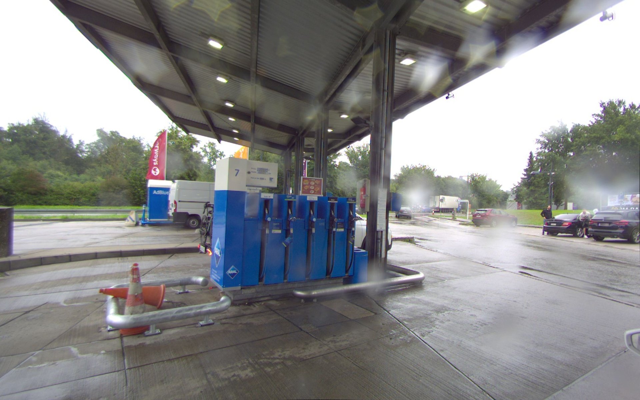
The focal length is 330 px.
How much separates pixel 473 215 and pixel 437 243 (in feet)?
67.5

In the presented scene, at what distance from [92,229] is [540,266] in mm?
16772

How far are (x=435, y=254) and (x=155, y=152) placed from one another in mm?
23888

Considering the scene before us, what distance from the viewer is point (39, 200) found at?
34.9 m

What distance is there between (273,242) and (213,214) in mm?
959

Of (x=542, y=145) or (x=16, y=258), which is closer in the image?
(x=16, y=258)

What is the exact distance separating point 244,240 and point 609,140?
5468cm

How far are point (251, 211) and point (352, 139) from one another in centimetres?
1709

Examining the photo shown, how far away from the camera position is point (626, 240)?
52.8 feet

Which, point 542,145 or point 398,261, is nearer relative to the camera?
point 398,261

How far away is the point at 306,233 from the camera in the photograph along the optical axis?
17.6 feet

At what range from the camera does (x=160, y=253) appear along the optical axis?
8.57 metres

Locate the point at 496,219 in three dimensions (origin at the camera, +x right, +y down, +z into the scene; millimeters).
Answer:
(16008, 1474, 30242)

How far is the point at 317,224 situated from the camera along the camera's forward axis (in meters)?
5.40

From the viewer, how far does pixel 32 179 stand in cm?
3435

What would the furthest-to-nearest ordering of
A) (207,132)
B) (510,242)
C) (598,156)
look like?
1. (598,156)
2. (207,132)
3. (510,242)

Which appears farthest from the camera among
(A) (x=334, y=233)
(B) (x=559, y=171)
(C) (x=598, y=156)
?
(B) (x=559, y=171)

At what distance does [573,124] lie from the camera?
140 feet

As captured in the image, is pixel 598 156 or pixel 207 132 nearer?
pixel 207 132

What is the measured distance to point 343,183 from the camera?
2326 inches

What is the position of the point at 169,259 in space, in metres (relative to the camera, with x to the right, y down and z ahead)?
(-3.64, 1.31, 7.84)

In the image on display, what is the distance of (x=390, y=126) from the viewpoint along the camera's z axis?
21.6 feet

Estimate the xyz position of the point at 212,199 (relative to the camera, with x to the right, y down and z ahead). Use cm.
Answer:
(-169, -4, 504)
